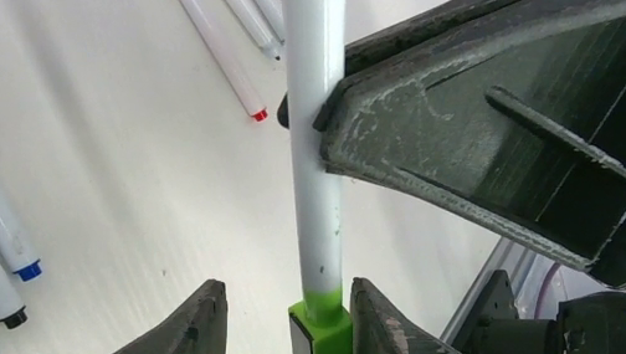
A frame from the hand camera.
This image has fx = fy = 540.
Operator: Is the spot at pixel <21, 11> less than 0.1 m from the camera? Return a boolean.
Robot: False
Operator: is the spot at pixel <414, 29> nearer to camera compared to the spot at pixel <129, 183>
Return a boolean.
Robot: True
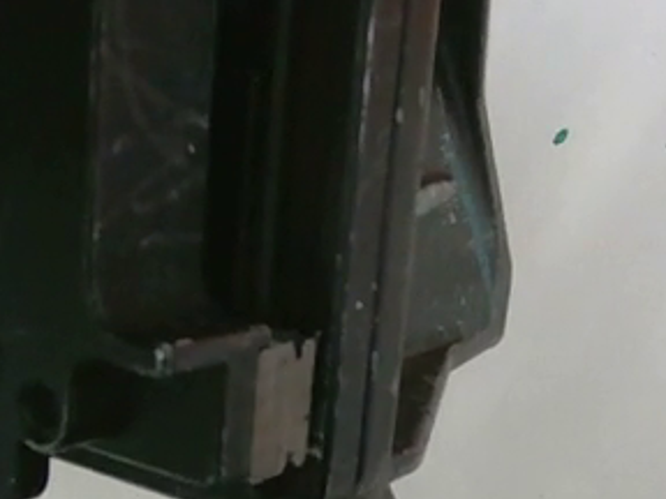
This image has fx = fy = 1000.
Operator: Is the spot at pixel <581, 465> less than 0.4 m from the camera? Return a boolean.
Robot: True
